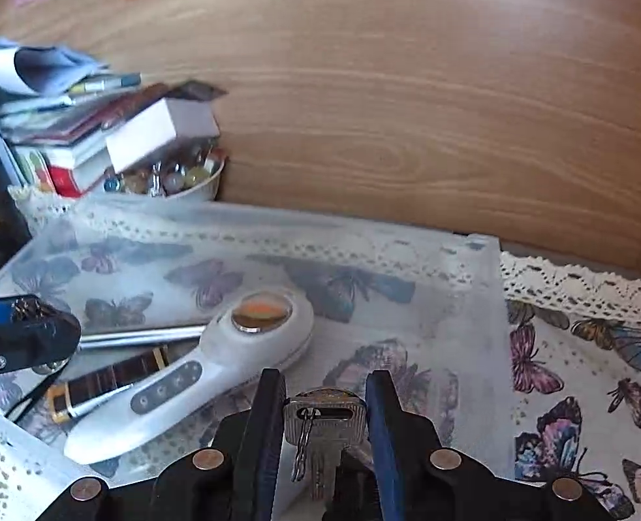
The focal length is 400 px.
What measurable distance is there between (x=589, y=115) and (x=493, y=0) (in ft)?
0.370

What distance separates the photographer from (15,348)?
0.380 ft

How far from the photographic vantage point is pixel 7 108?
252mm

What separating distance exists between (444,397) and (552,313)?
109 millimetres

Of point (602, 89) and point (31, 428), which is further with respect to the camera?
point (602, 89)

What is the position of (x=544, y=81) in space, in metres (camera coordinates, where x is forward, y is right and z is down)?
(0.246, 0.165, -0.136)

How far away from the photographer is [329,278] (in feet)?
0.899

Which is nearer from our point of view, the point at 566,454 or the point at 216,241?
the point at 566,454

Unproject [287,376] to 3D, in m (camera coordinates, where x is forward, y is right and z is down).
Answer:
(0.213, -0.018, 0.063)

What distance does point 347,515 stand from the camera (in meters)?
0.138

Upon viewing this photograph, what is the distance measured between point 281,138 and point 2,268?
0.933ft

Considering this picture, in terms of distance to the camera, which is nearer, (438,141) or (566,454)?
(566,454)

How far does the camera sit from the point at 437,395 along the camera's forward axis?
0.662ft

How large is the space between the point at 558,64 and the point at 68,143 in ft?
1.253

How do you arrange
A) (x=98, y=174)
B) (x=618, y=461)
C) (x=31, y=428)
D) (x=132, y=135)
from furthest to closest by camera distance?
(x=98, y=174) > (x=132, y=135) > (x=31, y=428) > (x=618, y=461)

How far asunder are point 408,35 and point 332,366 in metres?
0.237

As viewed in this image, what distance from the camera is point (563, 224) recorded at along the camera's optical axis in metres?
0.305

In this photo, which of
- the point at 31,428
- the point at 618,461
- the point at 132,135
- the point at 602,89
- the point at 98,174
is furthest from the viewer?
the point at 98,174

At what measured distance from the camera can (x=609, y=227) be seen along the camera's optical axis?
28.8 cm

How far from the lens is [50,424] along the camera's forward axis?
0.178 meters

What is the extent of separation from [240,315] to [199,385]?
0.041 m

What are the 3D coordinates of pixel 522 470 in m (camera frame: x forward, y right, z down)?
(0.161, 0.100, 0.102)

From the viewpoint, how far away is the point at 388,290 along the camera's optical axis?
0.869 ft
